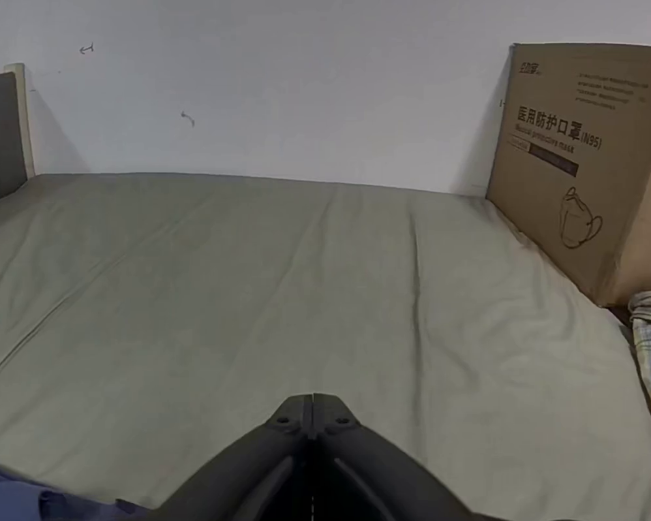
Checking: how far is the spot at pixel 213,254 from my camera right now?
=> 61.1cm.
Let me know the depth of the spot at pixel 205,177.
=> 100.1cm.
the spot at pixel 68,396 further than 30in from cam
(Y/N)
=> N.
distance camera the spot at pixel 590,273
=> 62.0cm.
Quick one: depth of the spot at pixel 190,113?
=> 94.9cm.
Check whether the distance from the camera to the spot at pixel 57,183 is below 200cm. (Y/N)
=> Y.
